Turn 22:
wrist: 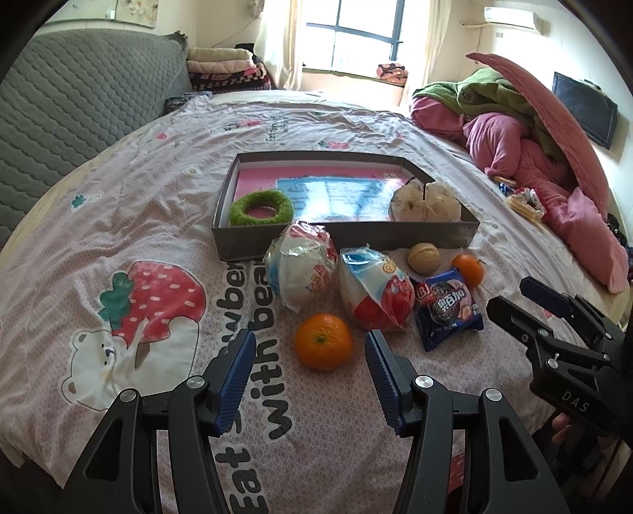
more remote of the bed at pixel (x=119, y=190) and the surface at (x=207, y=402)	the bed at pixel (x=119, y=190)
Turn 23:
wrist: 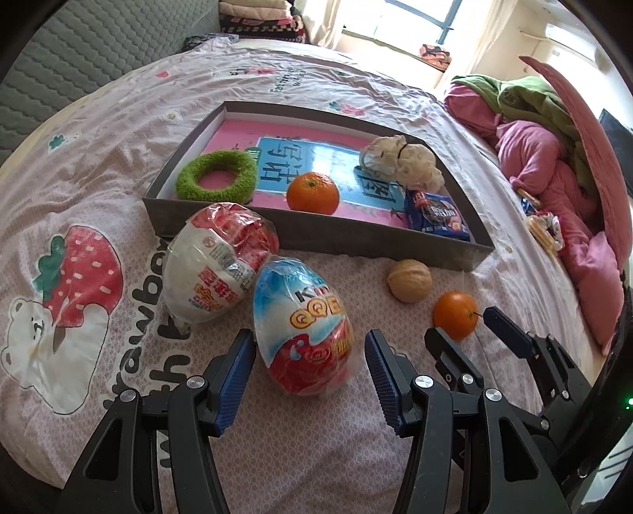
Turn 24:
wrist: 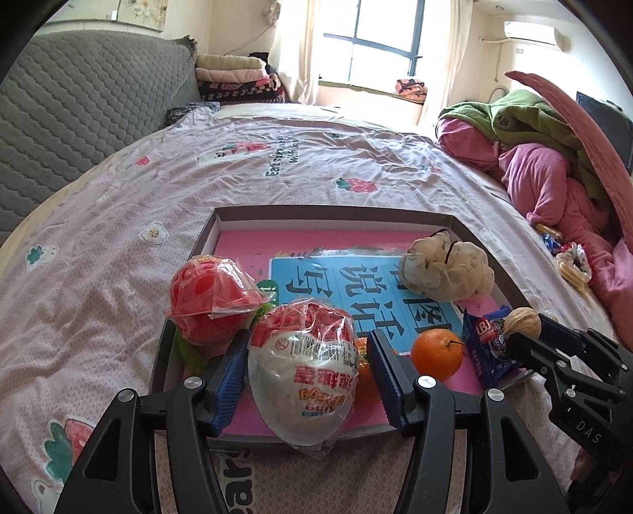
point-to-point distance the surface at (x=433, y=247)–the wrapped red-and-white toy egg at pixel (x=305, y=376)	178 mm
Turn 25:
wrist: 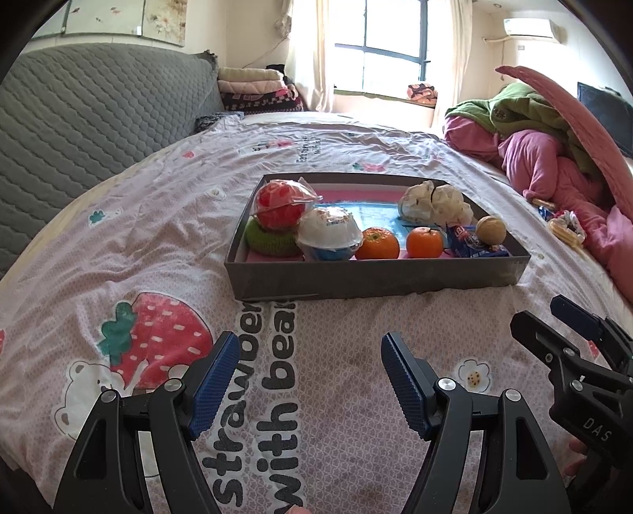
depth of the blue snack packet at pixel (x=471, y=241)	207 mm
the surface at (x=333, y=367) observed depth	150 mm
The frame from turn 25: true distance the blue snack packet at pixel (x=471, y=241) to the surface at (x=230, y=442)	261 mm
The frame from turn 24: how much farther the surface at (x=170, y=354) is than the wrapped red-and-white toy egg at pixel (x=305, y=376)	45 mm
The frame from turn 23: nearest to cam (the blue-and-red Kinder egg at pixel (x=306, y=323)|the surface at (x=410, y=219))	the blue-and-red Kinder egg at pixel (x=306, y=323)
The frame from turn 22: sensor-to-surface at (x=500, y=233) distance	311 mm
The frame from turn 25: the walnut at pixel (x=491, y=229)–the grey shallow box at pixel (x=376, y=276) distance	136 mm
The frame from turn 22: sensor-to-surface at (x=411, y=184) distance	263 mm
